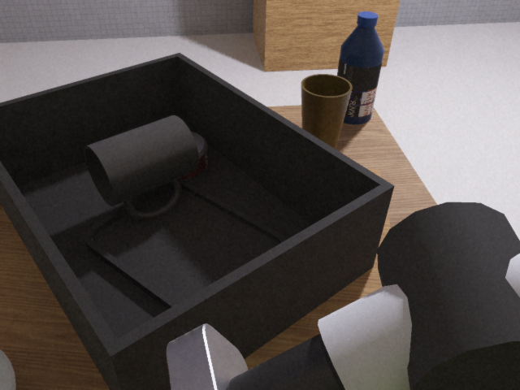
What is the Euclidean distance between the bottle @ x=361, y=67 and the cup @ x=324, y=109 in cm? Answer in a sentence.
A straight line from the bottle @ x=361, y=67 to the cup @ x=324, y=109 would be 13.2 cm long.
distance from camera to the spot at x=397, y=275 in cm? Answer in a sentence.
The spot at x=397, y=275 appears at a camera distance of 23.9 cm.
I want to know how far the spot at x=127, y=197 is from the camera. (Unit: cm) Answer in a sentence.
The distance from the camera to the spot at x=127, y=197 is 54.0 cm.
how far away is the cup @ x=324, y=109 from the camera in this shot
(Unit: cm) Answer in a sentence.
From the viewpoint of this photo, the cup @ x=324, y=109 is 63.6 cm away.
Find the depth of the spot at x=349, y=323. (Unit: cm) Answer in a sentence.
The distance between the camera and the spot at x=349, y=323 comes out to 23.0 cm.
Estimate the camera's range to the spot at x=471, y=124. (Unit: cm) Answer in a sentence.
The spot at x=471, y=124 lies at roughly 218.8 cm from the camera.
